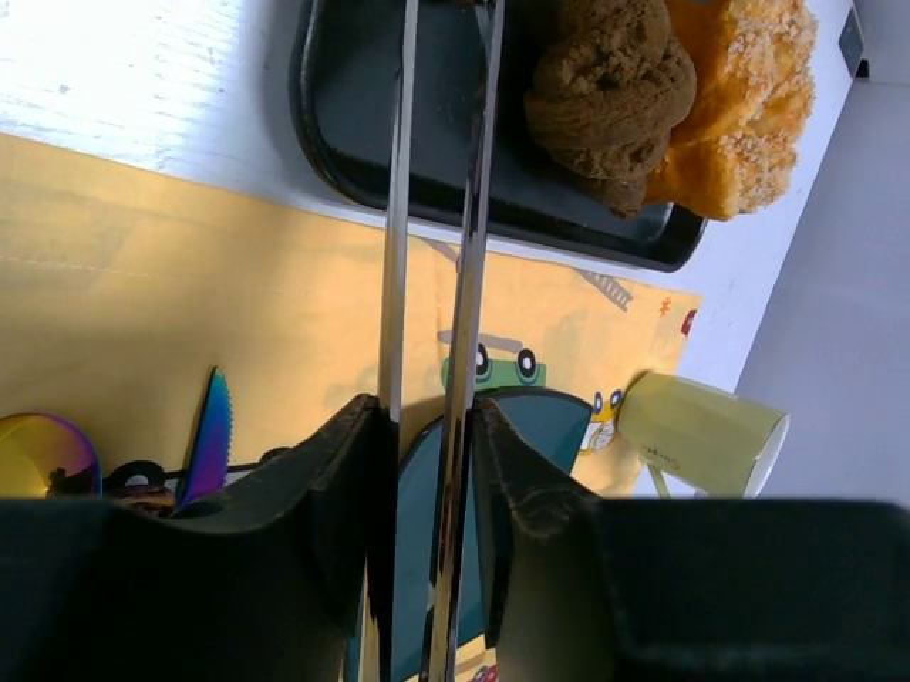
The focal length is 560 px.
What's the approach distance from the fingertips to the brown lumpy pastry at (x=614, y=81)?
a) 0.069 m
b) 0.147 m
b
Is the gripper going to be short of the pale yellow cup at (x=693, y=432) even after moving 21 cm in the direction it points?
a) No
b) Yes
a
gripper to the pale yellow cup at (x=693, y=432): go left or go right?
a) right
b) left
a
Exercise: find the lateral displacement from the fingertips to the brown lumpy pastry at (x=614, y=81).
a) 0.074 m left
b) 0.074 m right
b
